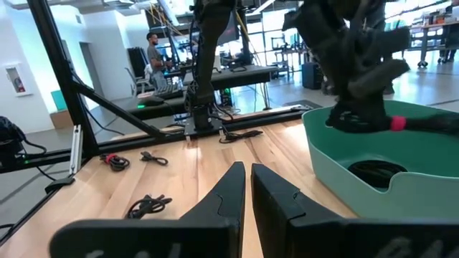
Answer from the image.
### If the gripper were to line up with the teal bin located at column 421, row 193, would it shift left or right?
Pretty sure it's right.

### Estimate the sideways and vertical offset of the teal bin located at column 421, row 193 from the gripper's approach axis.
Shift 17.7 centimeters to the right and 8.0 centimeters down.

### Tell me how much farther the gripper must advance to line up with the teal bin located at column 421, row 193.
9.1 centimeters more.

